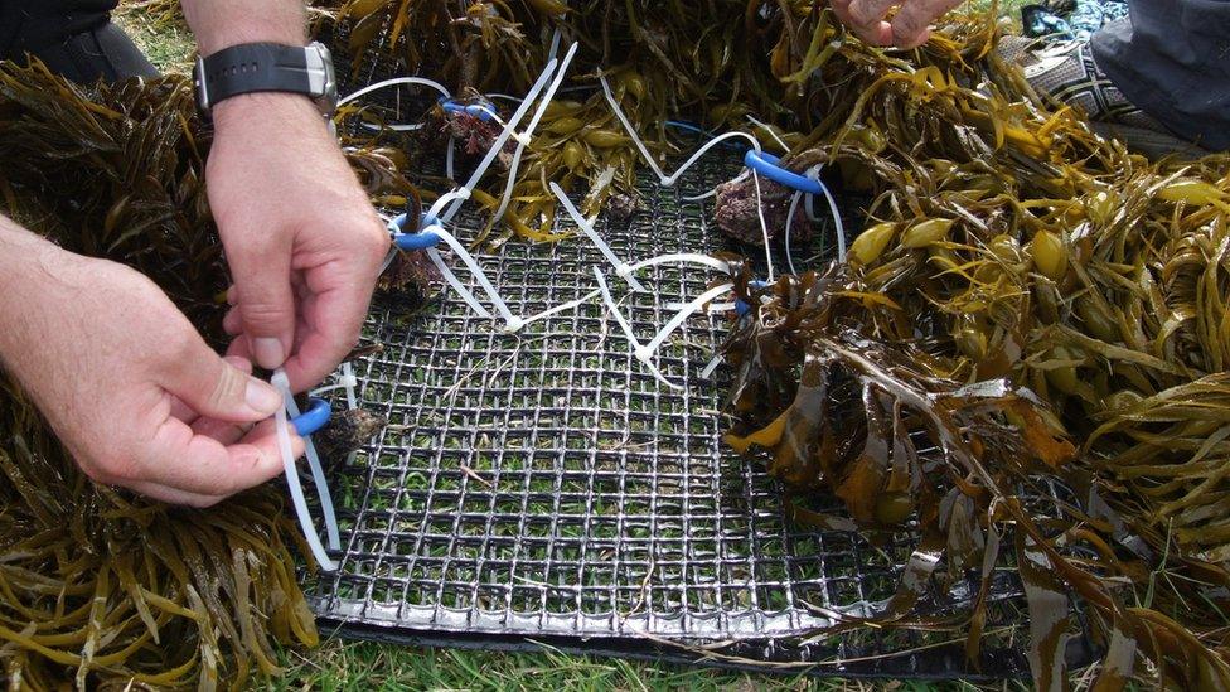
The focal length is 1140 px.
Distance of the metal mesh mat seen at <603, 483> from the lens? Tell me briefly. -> It's roughly 65.0 cm from the lens.
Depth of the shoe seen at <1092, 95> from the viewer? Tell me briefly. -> Approximately 85.2 cm.
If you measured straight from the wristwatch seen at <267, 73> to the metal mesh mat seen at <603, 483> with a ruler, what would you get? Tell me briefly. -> Somewhere around 28.4 cm.
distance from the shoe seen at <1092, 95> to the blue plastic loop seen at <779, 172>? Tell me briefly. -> Roughly 26.8 cm in a straight line.
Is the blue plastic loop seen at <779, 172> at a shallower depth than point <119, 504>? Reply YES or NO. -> NO
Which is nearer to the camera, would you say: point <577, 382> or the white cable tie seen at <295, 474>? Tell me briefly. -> The white cable tie seen at <295, 474> sits closer.
